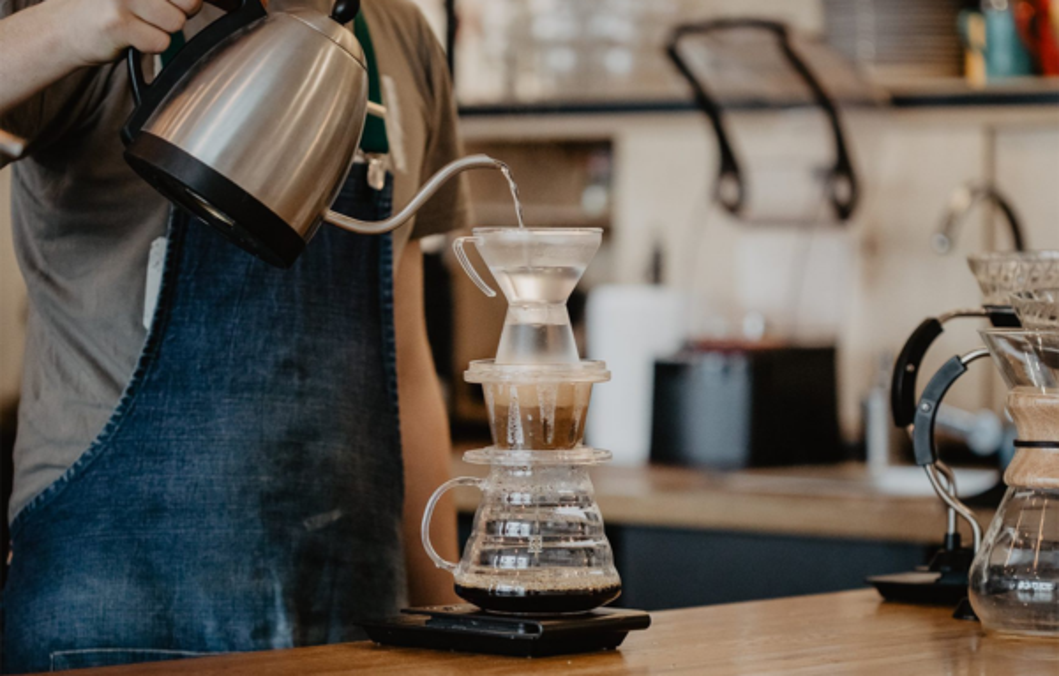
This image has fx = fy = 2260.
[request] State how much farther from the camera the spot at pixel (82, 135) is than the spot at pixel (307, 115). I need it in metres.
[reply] approximately 0.25 metres
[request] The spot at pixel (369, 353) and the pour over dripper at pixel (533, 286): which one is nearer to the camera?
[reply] the pour over dripper at pixel (533, 286)
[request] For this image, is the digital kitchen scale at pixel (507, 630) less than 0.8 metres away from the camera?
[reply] no
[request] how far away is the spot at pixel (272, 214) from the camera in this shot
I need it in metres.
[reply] approximately 1.49 metres
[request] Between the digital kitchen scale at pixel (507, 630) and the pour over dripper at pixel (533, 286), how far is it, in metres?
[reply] approximately 0.24 metres
